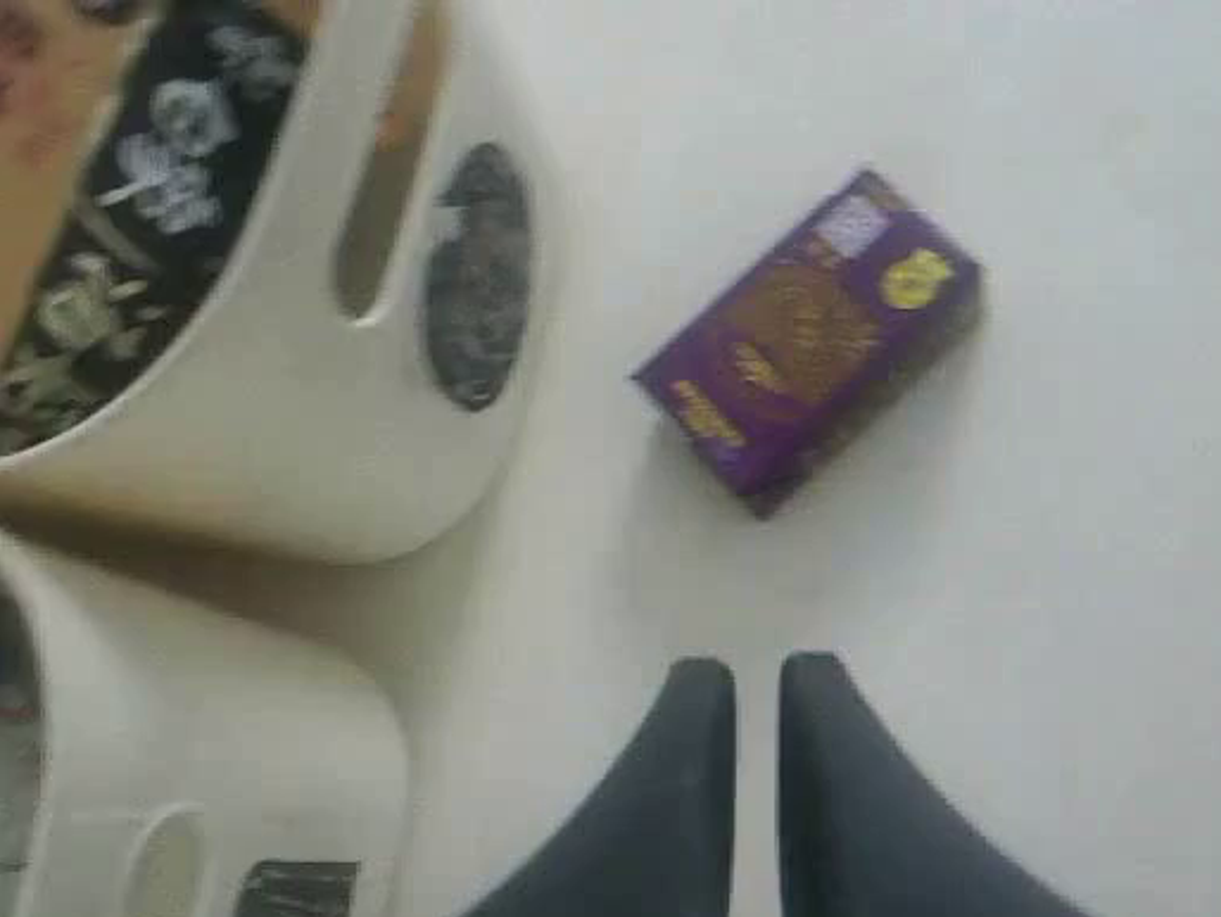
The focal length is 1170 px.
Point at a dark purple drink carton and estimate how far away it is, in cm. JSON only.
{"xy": [806, 340], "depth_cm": 30.3}
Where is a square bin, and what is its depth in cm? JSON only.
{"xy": [186, 782], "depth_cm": 24.1}
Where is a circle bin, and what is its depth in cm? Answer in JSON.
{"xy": [305, 452], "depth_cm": 26.9}
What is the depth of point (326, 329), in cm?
25.8
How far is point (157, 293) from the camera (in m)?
0.29
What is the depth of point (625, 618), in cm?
33.2
